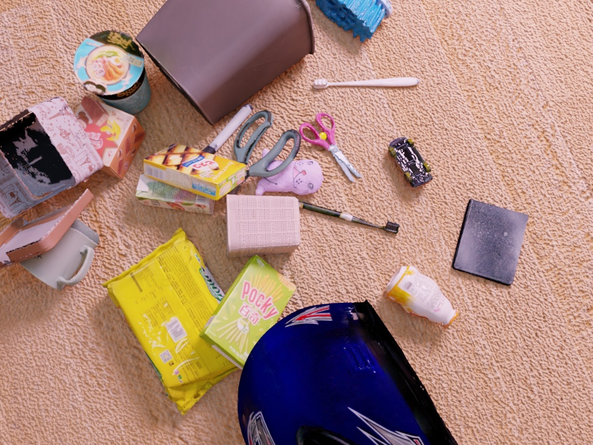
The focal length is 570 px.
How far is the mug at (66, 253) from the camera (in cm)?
88.9
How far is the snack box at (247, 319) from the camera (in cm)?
85.3
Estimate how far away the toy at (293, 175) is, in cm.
92.7
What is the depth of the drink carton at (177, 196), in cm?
92.2
